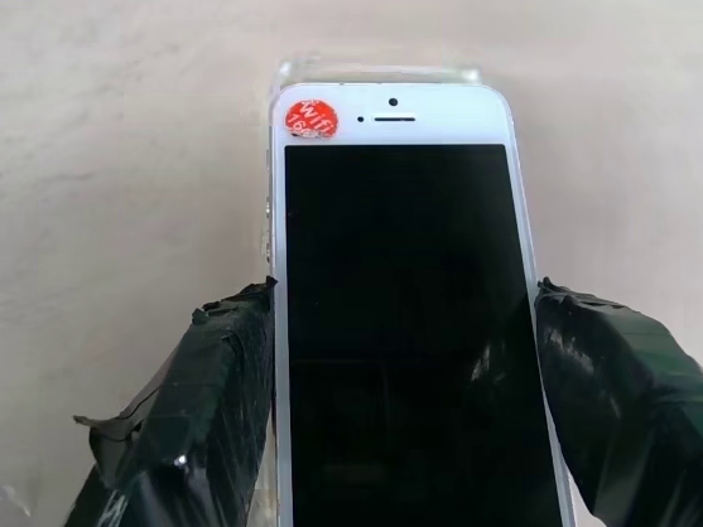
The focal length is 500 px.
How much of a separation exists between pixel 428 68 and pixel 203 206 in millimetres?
70

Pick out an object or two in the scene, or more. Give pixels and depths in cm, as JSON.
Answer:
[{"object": "red sticker", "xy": [311, 117], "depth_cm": 11.3}]

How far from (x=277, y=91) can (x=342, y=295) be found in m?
0.060

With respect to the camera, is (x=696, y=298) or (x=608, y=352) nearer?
(x=608, y=352)

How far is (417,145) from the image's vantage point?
0.379 ft

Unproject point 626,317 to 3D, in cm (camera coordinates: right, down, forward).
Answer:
(4.1, 0.8, 7.3)

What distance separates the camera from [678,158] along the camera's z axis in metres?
0.131

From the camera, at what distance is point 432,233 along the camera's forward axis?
4.23 inches

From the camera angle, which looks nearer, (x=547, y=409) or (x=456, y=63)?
(x=547, y=409)

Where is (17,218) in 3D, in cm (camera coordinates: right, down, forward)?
(-7.5, -1.0, 11.1)

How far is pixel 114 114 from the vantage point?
0.395ft

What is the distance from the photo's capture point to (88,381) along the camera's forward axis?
0.332 ft

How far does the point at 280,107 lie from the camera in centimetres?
11.3

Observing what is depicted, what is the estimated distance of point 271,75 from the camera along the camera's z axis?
128mm

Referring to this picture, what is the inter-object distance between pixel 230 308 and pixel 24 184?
0.217 ft

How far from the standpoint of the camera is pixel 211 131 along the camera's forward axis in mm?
122

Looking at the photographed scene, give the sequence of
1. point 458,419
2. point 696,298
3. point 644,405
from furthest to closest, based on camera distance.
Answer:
point 696,298 > point 458,419 > point 644,405

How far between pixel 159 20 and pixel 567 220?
0.116m
